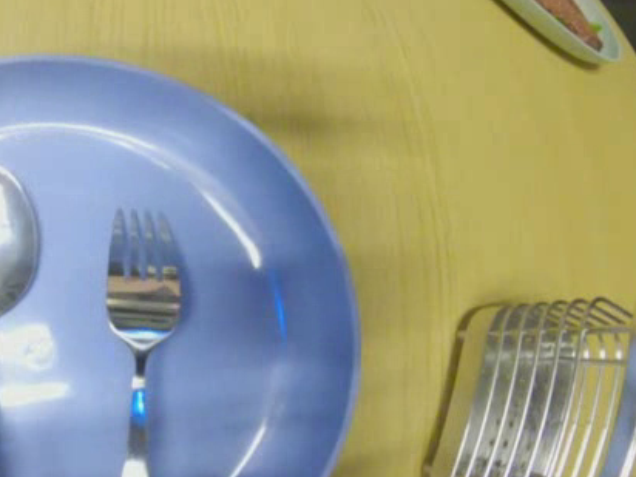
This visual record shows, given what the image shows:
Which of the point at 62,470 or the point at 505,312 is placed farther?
the point at 505,312

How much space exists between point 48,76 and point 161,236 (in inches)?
2.89

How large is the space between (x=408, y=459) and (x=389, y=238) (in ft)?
0.353

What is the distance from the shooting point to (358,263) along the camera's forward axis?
20.8 centimetres

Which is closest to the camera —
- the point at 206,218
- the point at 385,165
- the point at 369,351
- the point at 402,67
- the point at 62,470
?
the point at 62,470

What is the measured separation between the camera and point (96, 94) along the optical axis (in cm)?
15.2

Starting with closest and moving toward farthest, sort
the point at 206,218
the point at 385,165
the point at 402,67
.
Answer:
the point at 206,218
the point at 385,165
the point at 402,67

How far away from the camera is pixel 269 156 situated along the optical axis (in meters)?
0.165

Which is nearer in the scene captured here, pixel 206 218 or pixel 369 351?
pixel 206 218

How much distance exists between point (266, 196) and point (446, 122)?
0.447ft

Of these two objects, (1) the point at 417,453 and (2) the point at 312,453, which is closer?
(2) the point at 312,453

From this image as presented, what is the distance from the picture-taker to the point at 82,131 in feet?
0.519

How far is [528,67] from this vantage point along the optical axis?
328 mm

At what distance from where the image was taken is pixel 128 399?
14.8cm

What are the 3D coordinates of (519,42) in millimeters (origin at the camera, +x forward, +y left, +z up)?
(336, -164, 172)

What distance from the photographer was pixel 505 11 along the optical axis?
0.346 meters

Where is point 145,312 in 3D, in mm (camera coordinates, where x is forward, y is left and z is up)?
(153, 54, -27)

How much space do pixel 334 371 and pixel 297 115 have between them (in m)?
0.124

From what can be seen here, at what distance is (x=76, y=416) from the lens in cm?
13.9

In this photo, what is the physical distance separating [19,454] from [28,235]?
8.4 centimetres

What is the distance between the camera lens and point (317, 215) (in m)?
0.166

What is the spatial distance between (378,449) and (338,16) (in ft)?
0.788

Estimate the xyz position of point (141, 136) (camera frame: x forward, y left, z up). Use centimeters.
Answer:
(16.5, 5.8, 4.2)
